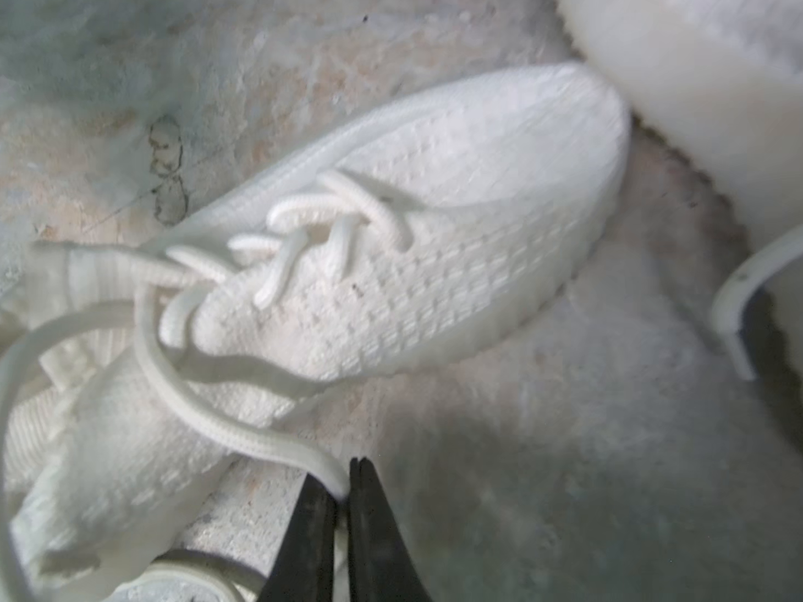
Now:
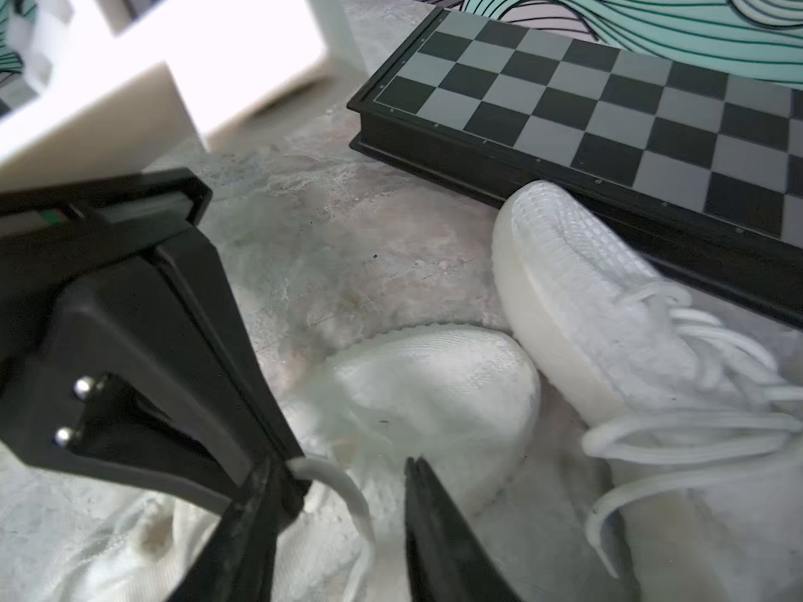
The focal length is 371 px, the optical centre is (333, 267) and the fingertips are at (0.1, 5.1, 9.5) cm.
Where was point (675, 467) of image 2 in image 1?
out of view
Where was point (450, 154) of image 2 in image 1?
out of view
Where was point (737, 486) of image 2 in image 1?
out of view
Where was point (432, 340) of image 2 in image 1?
[456, 88]
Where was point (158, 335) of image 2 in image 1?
out of view
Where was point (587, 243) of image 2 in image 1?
out of view
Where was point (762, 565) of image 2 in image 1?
out of view
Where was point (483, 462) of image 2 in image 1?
[543, 238]
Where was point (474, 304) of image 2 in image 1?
[514, 61]
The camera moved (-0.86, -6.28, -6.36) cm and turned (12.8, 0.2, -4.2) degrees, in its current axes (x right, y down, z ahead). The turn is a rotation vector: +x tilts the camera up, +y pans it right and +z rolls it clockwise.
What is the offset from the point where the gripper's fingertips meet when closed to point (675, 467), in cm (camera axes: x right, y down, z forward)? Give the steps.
Same point in image 1: out of view, so can't triangulate
Estimated depth ~ 12.7 cm
Right of the camera ~ 11.7 cm
Down from the camera ~ 6.4 cm
From the fingertips = (right, down, depth) - fingertips = (11.7, 6.4, 12.7) - (0.1, 5.1, 9.5) = (11.6, 1.3, 3.2) cm
Would closing now pinch that exact spot? no
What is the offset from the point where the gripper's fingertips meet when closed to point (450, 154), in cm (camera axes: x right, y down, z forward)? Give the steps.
Same point in image 1: out of view, so can't triangulate
Estimated depth ~ 26.6 cm
Right of the camera ~ 8.4 cm
Down from the camera ~ -7.6 cm
From the fingertips = (right, down, depth) - fingertips = (8.4, -7.6, 26.6) - (0.1, 5.1, 9.5) = (8.3, -12.7, 17.1) cm
Would closing now pinch that exact spot? no
